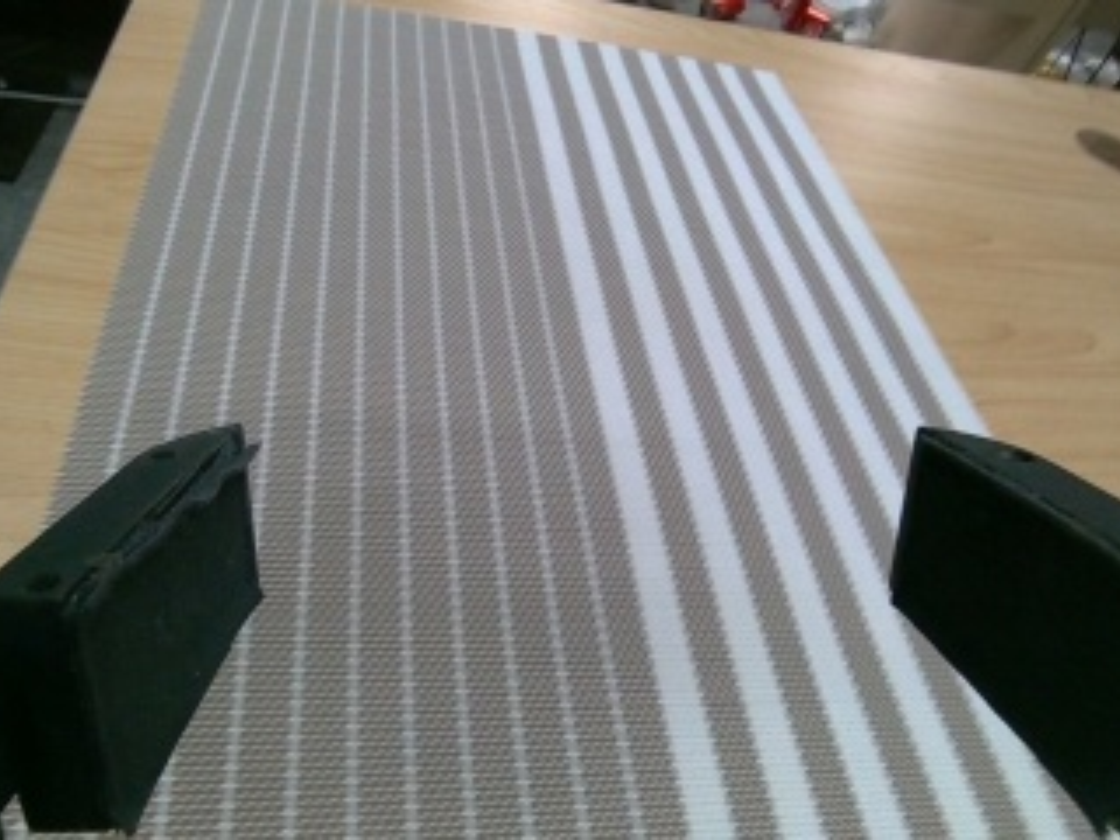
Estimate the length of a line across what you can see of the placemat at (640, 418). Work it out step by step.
Actual size ≈ 29.8 cm
Endpoints: (82, 418), (978, 418)
Apparent size = 978 − 82 = 896 px
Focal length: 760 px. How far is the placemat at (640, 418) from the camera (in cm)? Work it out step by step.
Depth = focal length × actual size ÷ apparent size = 760 × 29.8 ÷ 896 = 25.3 cm
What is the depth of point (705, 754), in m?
0.183
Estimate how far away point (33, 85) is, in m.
1.241
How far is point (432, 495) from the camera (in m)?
0.212
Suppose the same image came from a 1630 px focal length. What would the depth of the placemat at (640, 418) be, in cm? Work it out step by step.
Depth = focal length × actual size ÷ apparent size = 1630 × 29.8 ÷ 896 = 54.2 cm
